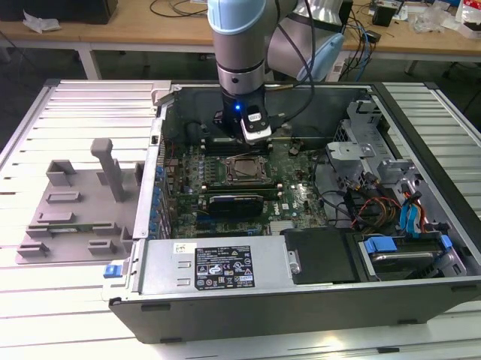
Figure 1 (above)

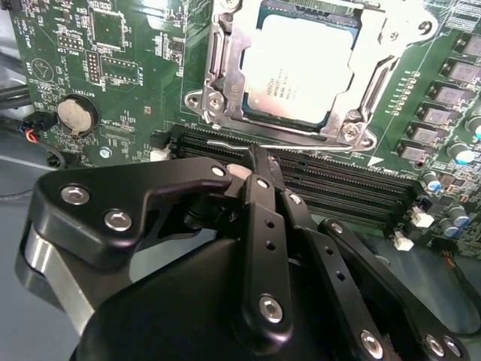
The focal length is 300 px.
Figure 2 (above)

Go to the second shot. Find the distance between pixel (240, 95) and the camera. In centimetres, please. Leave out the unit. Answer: 14.5
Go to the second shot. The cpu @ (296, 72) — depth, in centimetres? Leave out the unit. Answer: 13.5
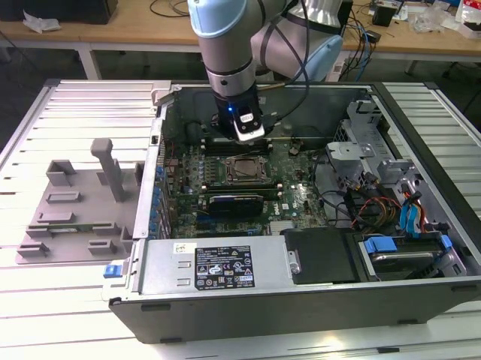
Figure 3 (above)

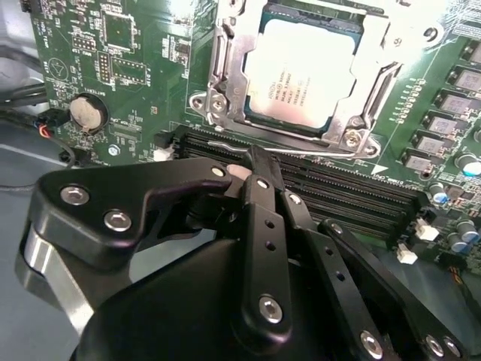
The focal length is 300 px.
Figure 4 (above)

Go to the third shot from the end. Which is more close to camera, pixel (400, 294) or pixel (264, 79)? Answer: pixel (400, 294)
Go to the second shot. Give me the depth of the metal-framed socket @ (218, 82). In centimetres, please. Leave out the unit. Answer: 14.5
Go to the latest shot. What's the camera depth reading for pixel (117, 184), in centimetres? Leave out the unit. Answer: 8.0
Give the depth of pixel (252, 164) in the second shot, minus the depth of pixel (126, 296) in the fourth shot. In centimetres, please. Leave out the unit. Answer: 7.7
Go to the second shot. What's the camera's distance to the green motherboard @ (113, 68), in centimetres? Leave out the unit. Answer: 15.5
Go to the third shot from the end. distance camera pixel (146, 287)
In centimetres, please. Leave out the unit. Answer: 6.3
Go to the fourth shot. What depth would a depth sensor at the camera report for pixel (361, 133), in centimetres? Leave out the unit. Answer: 14.6
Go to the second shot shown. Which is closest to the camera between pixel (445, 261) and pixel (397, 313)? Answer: pixel (397, 313)
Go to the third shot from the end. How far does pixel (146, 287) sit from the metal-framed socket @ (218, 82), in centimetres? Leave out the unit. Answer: 10.8
